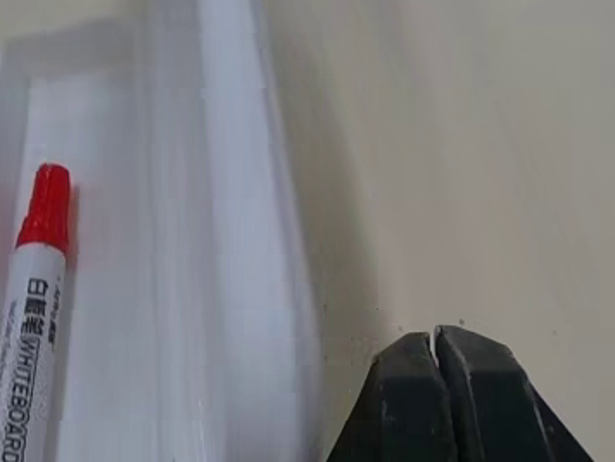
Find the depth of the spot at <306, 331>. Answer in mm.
78 mm
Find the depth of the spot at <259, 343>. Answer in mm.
76 mm
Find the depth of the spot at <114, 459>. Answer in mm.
173 mm
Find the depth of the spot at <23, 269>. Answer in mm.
186 mm
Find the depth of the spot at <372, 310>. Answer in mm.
202 mm
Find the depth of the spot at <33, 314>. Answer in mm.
180 mm
